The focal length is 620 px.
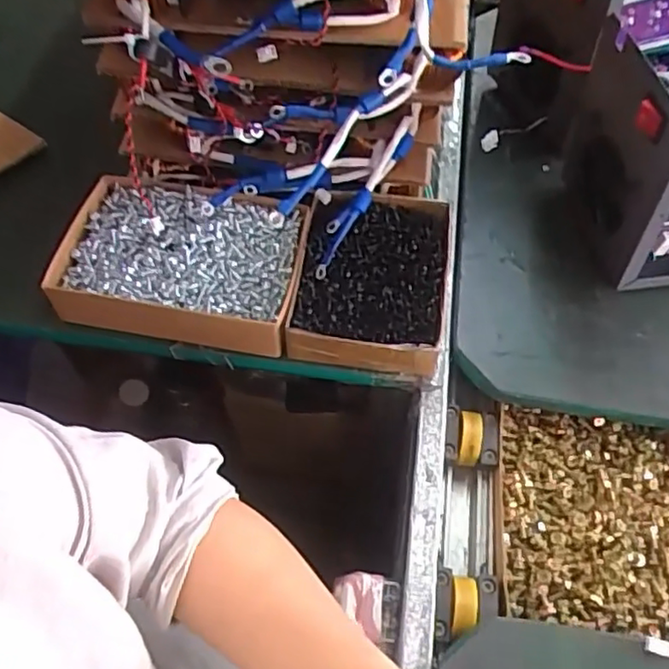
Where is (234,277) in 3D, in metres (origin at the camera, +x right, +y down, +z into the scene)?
(-0.090, -0.051, 0.560)

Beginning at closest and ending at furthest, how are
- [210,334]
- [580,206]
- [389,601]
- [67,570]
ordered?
[67,570] < [389,601] < [210,334] < [580,206]

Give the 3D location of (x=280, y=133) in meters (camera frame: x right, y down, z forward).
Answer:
(-0.051, -0.188, 0.584)

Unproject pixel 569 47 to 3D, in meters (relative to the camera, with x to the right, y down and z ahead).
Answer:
(0.230, -0.281, 0.611)

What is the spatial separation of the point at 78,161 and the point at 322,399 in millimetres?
455

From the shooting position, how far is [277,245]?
579mm

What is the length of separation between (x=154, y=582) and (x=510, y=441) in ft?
1.075

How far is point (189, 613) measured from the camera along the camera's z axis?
0.388 meters

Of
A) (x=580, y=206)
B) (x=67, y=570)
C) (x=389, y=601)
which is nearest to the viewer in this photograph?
(x=67, y=570)

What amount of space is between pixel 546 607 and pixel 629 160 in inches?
14.33

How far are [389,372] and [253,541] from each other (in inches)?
8.33

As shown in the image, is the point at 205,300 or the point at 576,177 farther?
the point at 576,177

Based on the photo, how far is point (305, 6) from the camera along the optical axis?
1.539 ft

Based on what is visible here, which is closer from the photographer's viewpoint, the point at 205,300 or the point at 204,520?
the point at 204,520

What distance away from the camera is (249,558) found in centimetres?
36.7

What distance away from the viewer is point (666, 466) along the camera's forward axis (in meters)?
0.543

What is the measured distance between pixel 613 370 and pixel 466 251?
0.178m

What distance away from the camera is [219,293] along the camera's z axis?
0.554 meters

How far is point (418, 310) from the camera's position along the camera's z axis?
21.45 inches

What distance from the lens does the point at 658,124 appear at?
1.510 ft

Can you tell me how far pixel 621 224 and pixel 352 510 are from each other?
0.629 metres

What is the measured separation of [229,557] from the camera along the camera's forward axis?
14.47 inches

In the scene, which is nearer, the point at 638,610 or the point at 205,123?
the point at 638,610
